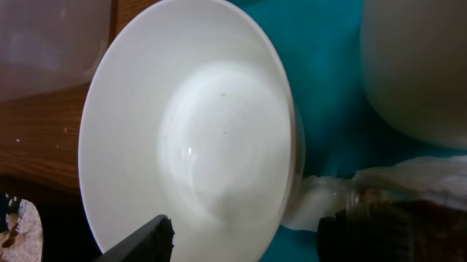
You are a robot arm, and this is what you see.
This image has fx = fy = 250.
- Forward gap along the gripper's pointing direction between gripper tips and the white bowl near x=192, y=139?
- 65 mm along the approach axis.
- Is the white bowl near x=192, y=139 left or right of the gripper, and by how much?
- 31 mm left, more or less.
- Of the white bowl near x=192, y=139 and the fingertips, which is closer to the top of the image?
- The white bowl near x=192, y=139 is closer to the top edge than the fingertips.
